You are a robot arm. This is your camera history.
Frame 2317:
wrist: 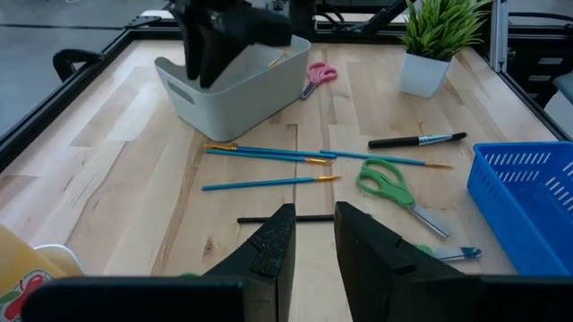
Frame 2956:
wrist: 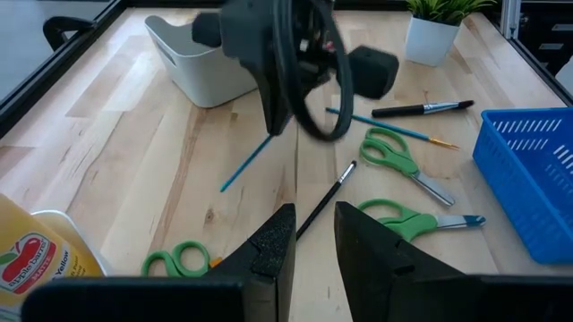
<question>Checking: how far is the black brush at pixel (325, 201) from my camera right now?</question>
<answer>28.8 centimeters.</answer>
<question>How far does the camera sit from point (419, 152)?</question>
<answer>33.4 centimeters.</answer>
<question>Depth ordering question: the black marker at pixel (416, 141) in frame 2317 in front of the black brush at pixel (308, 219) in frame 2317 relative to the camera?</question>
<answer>No.</answer>
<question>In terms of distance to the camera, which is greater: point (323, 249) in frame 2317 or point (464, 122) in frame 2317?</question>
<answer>Point (464, 122) in frame 2317.</answer>
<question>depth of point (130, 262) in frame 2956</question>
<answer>25.2 centimeters.</answer>
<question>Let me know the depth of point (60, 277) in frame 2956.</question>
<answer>17.0 centimeters.</answer>
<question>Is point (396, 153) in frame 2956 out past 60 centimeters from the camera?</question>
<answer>No.</answer>
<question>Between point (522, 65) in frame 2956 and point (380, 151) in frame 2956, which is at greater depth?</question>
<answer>Point (522, 65) in frame 2956.</answer>
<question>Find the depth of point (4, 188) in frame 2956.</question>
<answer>30.2 centimeters.</answer>
